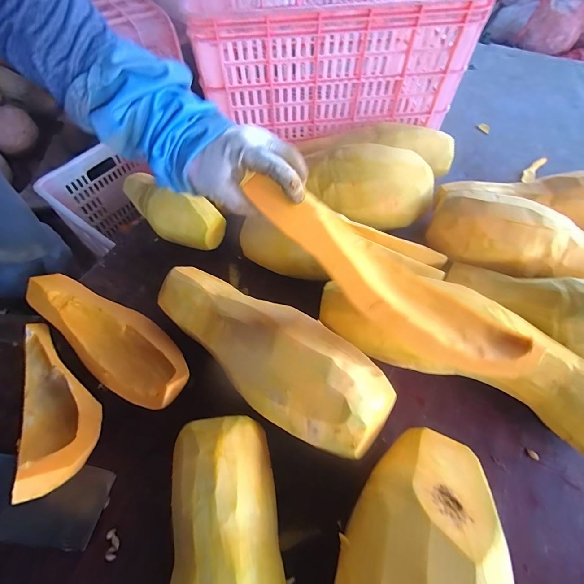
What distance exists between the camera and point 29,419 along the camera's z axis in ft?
1.407

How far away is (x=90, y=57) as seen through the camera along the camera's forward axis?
29.5cm

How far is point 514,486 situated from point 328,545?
0.792 ft

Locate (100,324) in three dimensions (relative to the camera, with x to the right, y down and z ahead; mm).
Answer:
(-293, 50, 488)

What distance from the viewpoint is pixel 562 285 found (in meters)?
0.424

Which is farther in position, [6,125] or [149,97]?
[6,125]

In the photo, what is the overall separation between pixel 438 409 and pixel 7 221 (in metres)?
0.679

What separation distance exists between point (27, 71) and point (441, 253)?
53.9 centimetres

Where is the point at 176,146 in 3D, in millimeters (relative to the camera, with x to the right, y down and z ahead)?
(-118, -149, 326)

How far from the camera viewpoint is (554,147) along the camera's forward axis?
0.746 m

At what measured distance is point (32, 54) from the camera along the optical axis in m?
0.280

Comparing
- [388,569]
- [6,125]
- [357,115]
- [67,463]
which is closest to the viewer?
[388,569]

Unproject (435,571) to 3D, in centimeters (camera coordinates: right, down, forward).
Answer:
(11.1, 21.6, 24.7)

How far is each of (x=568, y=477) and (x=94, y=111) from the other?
2.206ft

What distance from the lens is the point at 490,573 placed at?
245mm

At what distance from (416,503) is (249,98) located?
25.75 inches

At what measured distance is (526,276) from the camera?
0.469 m

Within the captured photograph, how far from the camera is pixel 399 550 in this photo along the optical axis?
26.0 centimetres

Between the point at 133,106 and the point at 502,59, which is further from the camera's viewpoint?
the point at 502,59

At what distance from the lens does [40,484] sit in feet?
1.112

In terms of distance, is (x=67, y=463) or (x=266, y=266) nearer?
(x=67, y=463)

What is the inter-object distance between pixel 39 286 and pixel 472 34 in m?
0.832

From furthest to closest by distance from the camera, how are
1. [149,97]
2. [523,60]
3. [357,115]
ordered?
[523,60] → [357,115] → [149,97]
